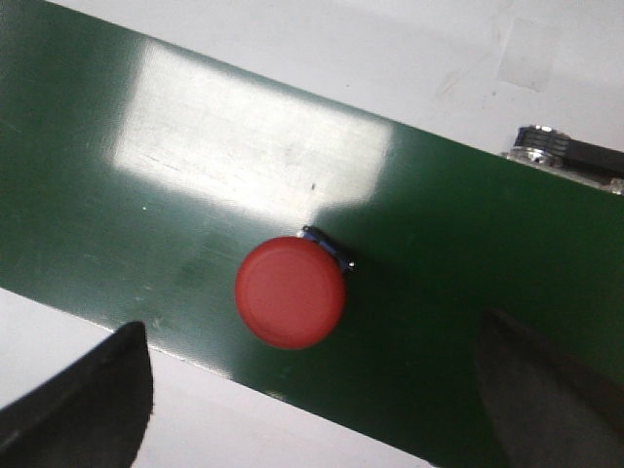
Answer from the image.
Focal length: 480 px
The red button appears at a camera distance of 6.1 inches.
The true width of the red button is 1.4 inches.
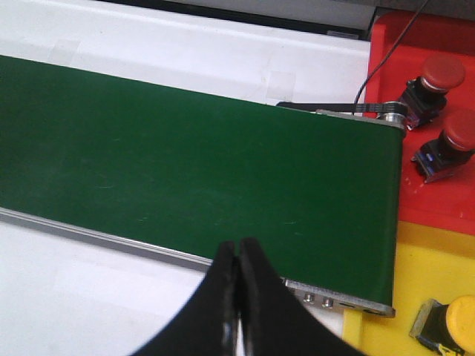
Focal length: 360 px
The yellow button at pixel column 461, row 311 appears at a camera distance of 9.7 inches.
